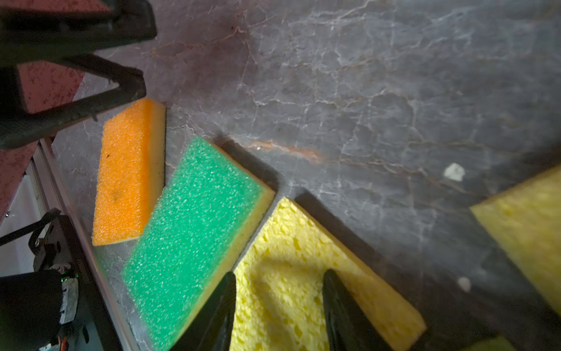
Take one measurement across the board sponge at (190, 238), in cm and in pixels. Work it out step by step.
Real span ≈ 11.6 cm
Opposite edges: (142, 320), (236, 163)
Span in the image = √((236 − 142)² + (320 − 163)²) = 183 px
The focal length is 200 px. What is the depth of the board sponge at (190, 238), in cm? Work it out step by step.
Distance from the camera = focal length × real span / span in the image = 200 × 11.6 / 183 = 12.7 cm
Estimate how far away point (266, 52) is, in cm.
15.2
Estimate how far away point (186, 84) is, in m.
0.190
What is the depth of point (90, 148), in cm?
25.6
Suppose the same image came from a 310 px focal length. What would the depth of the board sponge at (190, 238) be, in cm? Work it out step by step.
Distance from the camera = focal length × real span / span in the image = 310 × 11.6 / 183 = 19.7 cm
